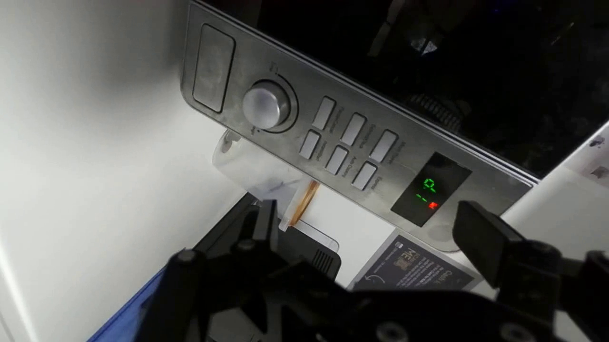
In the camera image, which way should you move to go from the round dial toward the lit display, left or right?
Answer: right
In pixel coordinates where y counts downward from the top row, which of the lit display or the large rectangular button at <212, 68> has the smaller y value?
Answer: the large rectangular button
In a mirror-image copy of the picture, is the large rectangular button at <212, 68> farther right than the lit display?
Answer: yes
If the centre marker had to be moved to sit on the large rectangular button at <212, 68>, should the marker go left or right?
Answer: left
